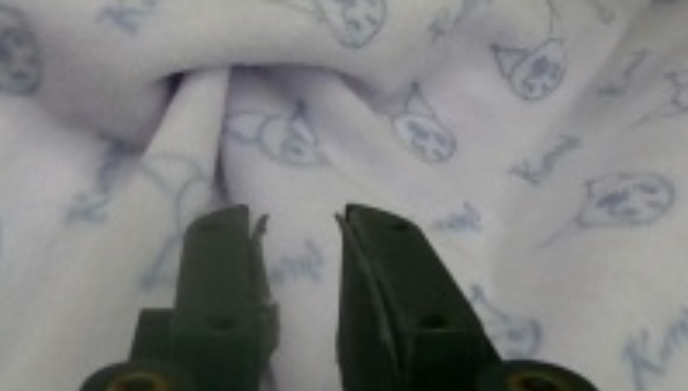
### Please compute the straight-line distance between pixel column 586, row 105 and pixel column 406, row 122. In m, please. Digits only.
0.058

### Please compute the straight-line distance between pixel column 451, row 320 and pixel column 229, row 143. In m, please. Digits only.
0.104

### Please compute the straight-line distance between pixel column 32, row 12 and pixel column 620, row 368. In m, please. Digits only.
0.140

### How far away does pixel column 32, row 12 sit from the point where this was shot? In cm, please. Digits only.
16.1

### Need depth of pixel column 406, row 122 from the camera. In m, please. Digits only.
0.201

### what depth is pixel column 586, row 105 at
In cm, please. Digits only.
22.7

